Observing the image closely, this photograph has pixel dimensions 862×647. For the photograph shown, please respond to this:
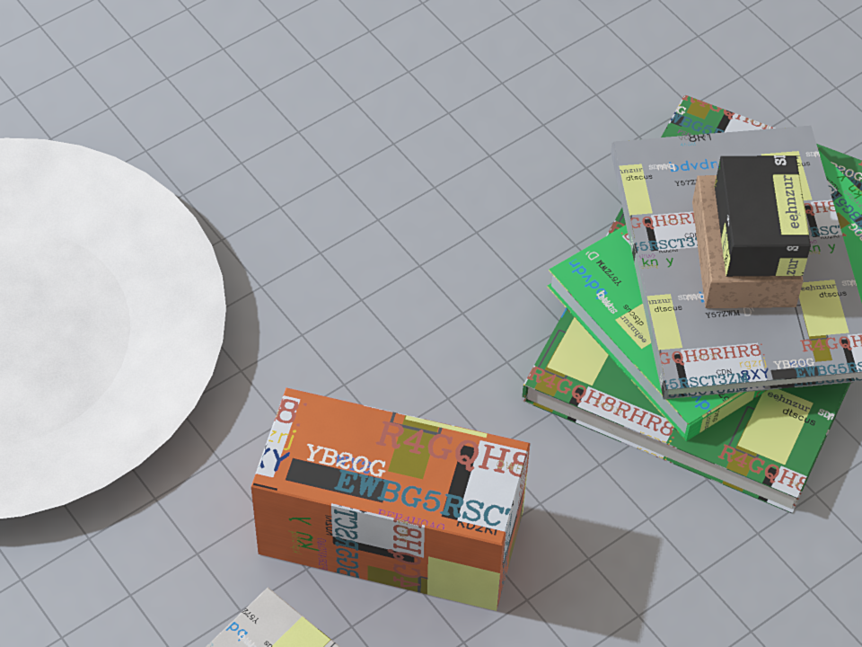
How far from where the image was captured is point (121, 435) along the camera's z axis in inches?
45.15

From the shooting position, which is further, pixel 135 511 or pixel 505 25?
pixel 505 25

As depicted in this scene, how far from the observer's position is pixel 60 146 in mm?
1253

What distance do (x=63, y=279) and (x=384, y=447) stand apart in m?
0.25

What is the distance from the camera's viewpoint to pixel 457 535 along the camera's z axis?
104.9cm

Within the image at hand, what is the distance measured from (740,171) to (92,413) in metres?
0.38

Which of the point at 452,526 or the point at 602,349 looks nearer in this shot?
the point at 452,526

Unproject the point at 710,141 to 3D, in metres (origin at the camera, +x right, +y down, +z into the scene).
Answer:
(0.163, -0.106, 1.232)

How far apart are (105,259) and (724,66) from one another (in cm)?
40.5

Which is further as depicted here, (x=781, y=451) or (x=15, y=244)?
(x=15, y=244)

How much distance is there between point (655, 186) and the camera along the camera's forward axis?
121.2cm

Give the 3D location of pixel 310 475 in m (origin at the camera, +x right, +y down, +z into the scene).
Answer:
(-0.061, 0.077, 1.066)

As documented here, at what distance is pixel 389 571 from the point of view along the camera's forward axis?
1099mm

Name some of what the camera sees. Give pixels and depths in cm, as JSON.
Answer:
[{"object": "book", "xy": [674, 280], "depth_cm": 117.4}]

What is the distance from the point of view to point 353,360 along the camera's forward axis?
46.98 inches

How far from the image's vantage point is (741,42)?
1335mm

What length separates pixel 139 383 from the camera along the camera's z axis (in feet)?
3.84

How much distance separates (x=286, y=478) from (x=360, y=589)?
0.09m
